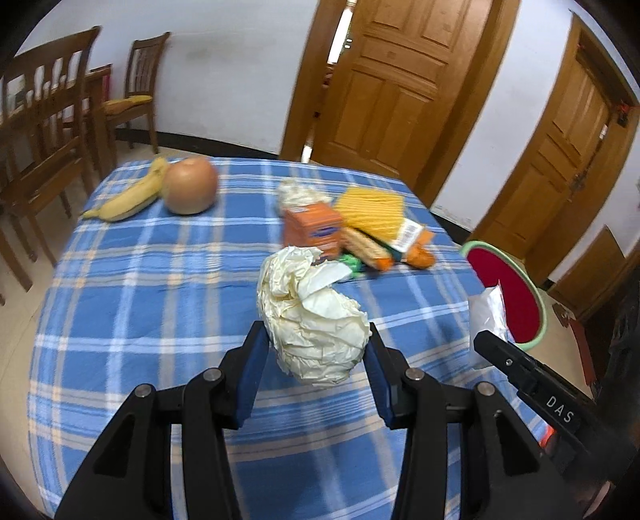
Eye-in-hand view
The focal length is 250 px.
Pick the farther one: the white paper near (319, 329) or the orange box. orange box
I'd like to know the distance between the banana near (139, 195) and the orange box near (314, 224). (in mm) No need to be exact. 213
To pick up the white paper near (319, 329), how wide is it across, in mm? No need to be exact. 40
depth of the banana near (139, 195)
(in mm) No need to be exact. 226
